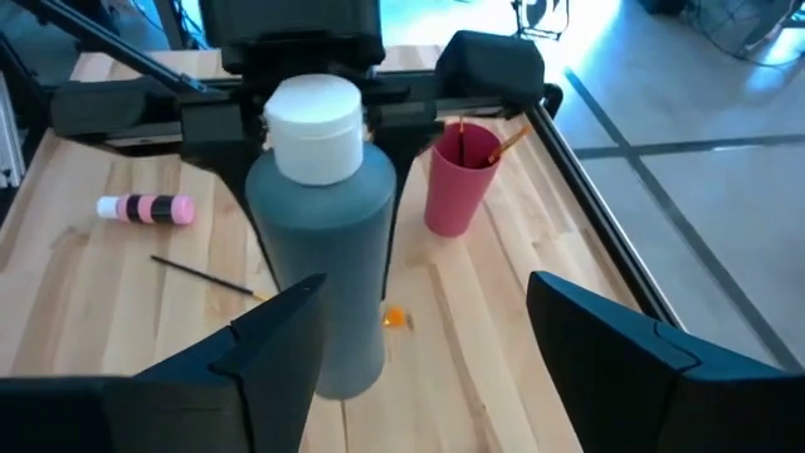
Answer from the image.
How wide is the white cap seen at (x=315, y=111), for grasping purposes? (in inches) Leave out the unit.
1.0
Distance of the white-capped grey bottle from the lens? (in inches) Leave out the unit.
4.6
